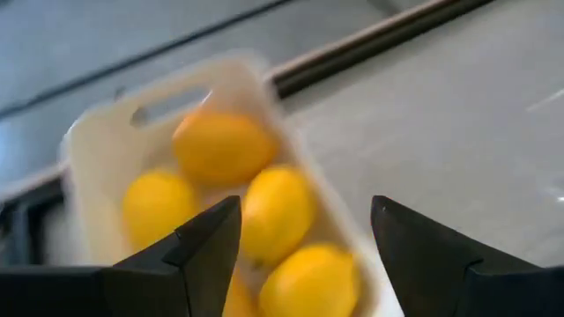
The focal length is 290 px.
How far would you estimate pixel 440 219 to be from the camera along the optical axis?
0.711 ft

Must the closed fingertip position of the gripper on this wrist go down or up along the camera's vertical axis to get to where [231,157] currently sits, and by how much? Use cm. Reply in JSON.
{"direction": "up", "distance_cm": 2.2}

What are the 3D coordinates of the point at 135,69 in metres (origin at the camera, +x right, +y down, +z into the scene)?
(-0.694, -0.429, 1.326)

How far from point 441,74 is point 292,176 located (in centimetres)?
20.7

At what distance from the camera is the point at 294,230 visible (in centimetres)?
17.5

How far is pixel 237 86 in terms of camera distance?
8.30 inches

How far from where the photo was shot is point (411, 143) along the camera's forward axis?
249 mm

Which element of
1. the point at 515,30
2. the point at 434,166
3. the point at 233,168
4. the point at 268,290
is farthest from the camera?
the point at 515,30

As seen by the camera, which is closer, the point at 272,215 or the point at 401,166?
the point at 272,215

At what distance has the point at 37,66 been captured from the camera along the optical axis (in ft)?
4.598

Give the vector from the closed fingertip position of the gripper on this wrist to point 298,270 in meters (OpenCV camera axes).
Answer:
(-0.002, 0.041, 0.046)

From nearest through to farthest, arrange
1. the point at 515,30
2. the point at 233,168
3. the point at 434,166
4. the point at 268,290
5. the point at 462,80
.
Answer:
the point at 268,290 → the point at 233,168 → the point at 434,166 → the point at 462,80 → the point at 515,30

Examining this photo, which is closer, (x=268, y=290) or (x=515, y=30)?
(x=268, y=290)

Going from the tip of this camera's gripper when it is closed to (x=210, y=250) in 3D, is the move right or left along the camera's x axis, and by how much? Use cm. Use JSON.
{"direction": "left", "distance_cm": 2.9}

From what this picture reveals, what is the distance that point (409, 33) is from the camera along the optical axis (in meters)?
0.304

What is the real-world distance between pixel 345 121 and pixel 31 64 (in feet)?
5.895

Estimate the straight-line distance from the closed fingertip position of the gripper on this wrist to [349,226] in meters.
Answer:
0.119

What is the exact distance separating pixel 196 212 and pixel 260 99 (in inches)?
3.71

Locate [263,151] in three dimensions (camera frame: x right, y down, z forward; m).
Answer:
(-0.014, -0.007, 0.209)

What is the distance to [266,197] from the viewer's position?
177 millimetres

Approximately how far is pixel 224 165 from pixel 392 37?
0.225 meters

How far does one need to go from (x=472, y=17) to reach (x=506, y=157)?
18.1 cm

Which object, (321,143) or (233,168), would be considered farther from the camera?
(321,143)

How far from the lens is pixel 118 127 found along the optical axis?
0.204 meters

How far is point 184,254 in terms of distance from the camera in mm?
62

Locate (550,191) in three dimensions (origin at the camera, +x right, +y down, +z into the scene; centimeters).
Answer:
(20.9, 2.4, 22.1)

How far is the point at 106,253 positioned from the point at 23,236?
12.6 cm
